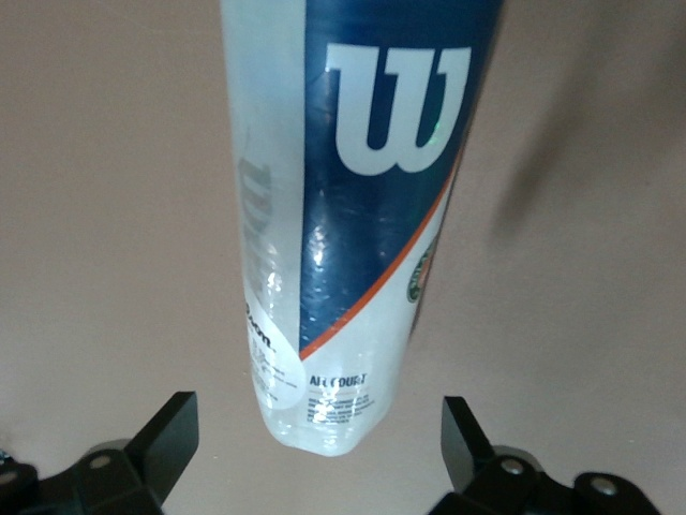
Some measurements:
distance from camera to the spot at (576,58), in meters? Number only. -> 0.139
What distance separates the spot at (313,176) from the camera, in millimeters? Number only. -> 107
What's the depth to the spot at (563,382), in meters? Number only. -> 0.234
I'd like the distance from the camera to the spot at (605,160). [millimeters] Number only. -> 157
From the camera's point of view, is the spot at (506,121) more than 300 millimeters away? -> no
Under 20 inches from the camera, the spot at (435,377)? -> yes
